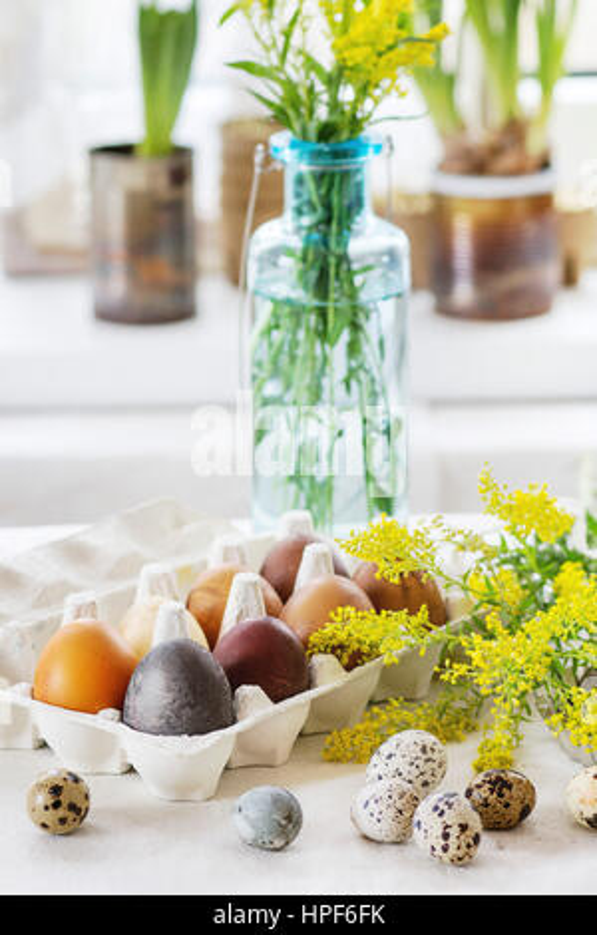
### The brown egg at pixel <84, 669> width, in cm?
About 4.5 centimetres

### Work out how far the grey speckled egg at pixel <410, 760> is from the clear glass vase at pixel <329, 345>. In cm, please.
About 32.0 centimetres

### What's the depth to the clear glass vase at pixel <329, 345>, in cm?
About 132.4 centimetres

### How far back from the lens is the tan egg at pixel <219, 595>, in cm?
About 117.0 centimetres

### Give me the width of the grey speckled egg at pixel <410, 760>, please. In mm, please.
About 28 millimetres

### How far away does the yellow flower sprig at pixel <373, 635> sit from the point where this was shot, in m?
About 1.103 metres

